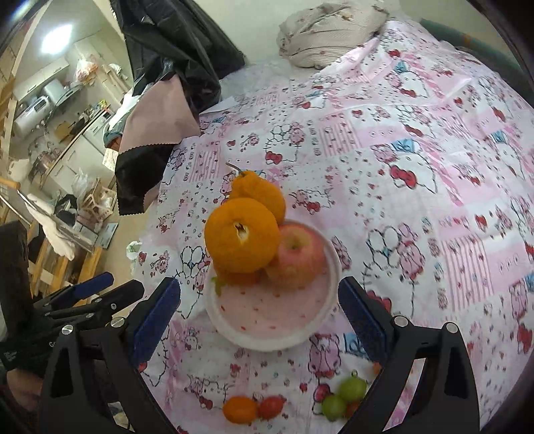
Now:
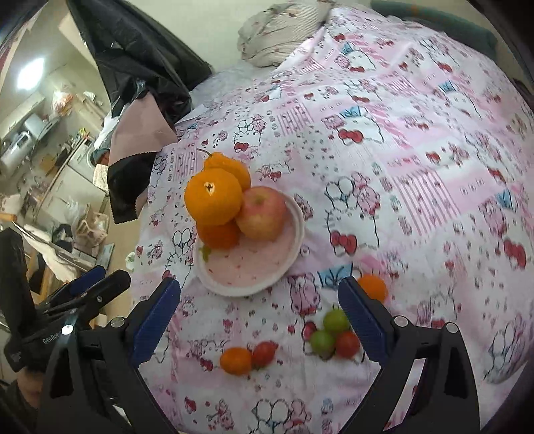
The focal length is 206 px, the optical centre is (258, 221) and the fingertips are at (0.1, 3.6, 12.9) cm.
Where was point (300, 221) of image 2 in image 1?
[337, 275]
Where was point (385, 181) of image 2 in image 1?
[433, 243]
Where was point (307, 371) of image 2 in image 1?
[312, 429]
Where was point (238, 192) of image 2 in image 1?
[274, 238]
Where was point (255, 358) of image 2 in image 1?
[261, 410]
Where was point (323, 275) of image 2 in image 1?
[349, 338]
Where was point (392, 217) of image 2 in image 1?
[432, 287]
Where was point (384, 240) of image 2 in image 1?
[418, 311]
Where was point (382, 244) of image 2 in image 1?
[416, 315]
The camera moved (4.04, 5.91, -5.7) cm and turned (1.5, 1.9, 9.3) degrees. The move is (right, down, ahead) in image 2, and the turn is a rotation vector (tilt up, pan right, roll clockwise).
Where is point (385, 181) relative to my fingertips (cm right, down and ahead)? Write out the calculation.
Same point in image 1: (433, 243)
Lens distortion: too large to triangulate
Depth ~ 27.4 cm
Right of the camera ~ 19.8 cm
Down from the camera ~ -6.4 cm
Offset = (right, down, depth) - fingertips = (19.8, -6.4, 27.4) - (0.1, 3.6, 12.9) = (19.7, -10.0, 14.5) cm
Would closing now pinch that exact spot? no
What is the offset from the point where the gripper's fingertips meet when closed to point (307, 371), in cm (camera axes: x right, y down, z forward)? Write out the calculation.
Same point in image 1: (312, 429)
Lens distortion: too large to triangulate
Depth ~ 20.1 cm
Right of the camera ~ 6.1 cm
Down from the camera ~ 18.6 cm
Offset = (right, down, depth) - fingertips = (6.1, 18.6, 20.1) - (0.1, 3.6, 12.9) = (6.0, 15.0, 7.2) cm
Would closing now pinch that exact spot? no
